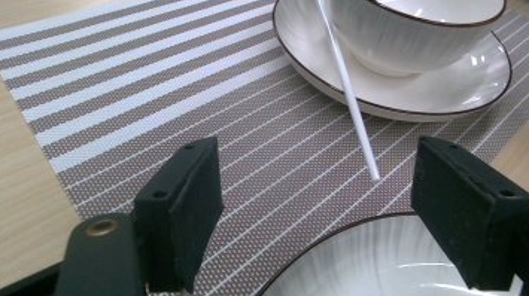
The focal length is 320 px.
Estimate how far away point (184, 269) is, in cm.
6.9
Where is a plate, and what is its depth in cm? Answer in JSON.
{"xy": [377, 271], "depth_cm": 13.9}
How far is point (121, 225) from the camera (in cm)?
6.4
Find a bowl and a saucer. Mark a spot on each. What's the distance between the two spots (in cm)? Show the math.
Bowl: pixel (407, 30), depth: about 18.3 cm
Saucer: pixel (438, 95), depth: about 24.1 cm
Difference across the image: about 5.4 cm
Depth difference = 24.1 - 18.3 = 5.8 cm
Total distance = sqrt(difference across the image^2 + depth difference^2) = sqrt(5.4^2 + 5.8^2) = 7.9 cm
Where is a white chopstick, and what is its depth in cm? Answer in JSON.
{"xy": [340, 58], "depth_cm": 20.6}
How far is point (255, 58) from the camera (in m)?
0.255
